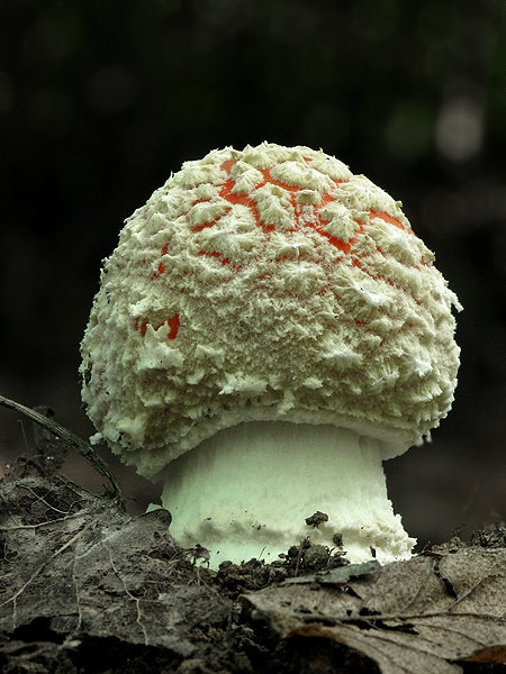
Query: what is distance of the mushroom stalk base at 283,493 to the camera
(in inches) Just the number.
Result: 6.0
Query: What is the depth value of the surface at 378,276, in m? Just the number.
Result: 0.150
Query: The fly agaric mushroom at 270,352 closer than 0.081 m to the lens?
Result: No.
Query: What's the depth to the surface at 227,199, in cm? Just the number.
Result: 15.4
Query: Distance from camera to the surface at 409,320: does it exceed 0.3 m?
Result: No.
